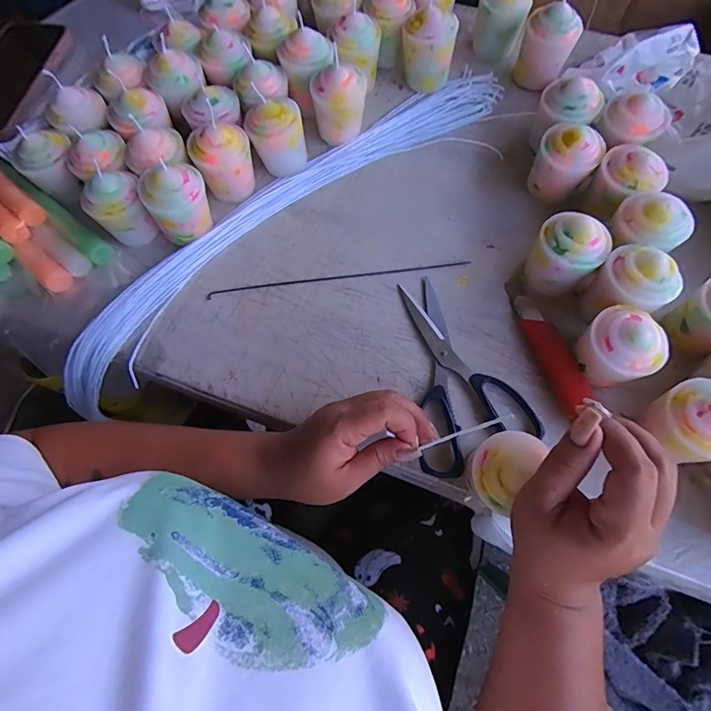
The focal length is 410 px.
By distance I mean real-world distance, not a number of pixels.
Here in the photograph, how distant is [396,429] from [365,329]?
0.129 meters

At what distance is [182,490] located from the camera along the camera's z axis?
0.258 meters

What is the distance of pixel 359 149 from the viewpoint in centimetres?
46.2

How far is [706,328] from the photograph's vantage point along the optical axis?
33.2 cm

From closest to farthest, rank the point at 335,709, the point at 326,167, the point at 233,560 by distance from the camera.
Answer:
the point at 335,709
the point at 233,560
the point at 326,167

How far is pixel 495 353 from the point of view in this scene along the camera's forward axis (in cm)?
37.7

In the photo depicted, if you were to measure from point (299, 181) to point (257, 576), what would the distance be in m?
0.377

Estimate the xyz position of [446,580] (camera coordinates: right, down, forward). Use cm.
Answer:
(9.9, 24.3, 44.8)

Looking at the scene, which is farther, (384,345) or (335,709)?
(384,345)

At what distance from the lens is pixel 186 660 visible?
0.594ft

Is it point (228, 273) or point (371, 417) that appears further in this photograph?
point (228, 273)

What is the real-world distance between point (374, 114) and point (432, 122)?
70 millimetres

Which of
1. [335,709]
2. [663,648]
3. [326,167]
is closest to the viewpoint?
[335,709]

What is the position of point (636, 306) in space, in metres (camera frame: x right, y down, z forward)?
(0.224, -0.039, 0.331)

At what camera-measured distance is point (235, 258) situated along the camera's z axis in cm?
42.5

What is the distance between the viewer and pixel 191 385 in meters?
0.380

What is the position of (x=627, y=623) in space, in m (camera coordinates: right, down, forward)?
(0.229, 0.226, 0.349)

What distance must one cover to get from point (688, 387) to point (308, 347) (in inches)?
11.75

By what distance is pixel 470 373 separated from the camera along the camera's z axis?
0.367m

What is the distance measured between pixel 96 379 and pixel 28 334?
0.081m

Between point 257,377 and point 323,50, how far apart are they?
342mm

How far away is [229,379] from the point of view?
1.242 ft

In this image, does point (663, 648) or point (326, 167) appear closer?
point (663, 648)
